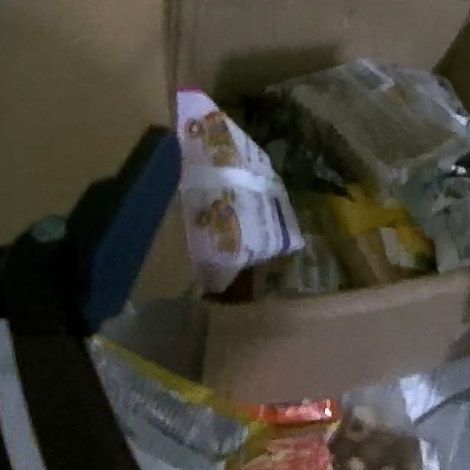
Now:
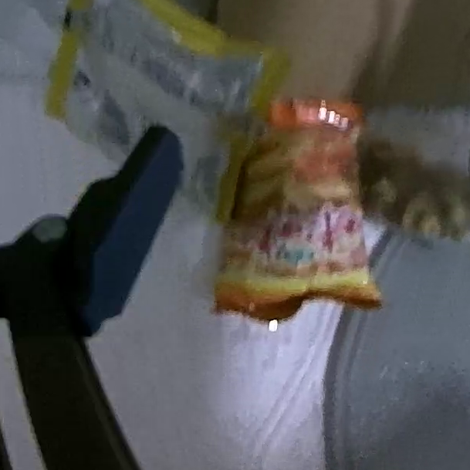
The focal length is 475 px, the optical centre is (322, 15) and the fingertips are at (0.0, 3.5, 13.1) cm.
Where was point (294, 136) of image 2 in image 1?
[278, 442]
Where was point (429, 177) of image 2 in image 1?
[393, 450]
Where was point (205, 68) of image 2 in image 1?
[200, 425]
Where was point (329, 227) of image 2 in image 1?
out of view
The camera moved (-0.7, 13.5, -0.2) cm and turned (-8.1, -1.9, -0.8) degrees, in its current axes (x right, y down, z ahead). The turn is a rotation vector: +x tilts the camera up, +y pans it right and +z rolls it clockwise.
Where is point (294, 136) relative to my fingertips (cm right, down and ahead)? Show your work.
Match in image 1: (278, 442)
Lens distortion: too large to triangulate
Depth by eye ~ 19.4 cm
Right of the camera ~ -1.2 cm
Down from the camera ~ 5.1 cm
From the fingertips = (right, down, depth) - fingertips = (-1.2, 5.1, 19.4) - (0.0, 3.5, 13.1) = (-1.2, 1.6, 6.3) cm
Between the fingers? no
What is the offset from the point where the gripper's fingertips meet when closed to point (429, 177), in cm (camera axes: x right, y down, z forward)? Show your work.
Match in image 1: (393, 450)
Lens distortion: too large to triangulate
Depth by eye ~ 20.0 cm
Right of the camera ~ 4.8 cm
Down from the camera ~ 7.2 cm
From the fingertips = (right, down, depth) - fingertips = (4.8, 7.2, 20.0) - (0.0, 3.5, 13.1) = (4.8, 3.7, 6.9) cm
Between the fingers? no
